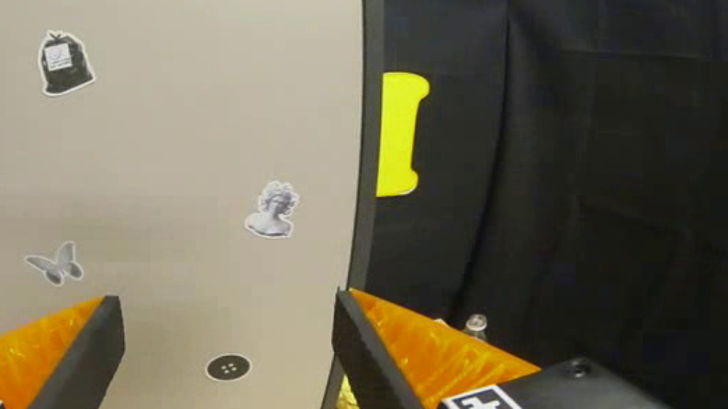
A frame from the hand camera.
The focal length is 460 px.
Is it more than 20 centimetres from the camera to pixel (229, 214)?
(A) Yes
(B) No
A
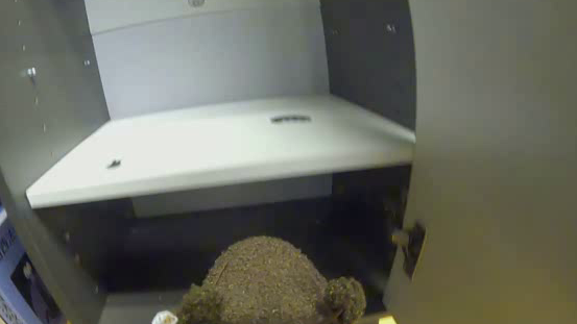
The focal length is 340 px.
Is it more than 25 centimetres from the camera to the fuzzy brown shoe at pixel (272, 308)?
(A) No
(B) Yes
A
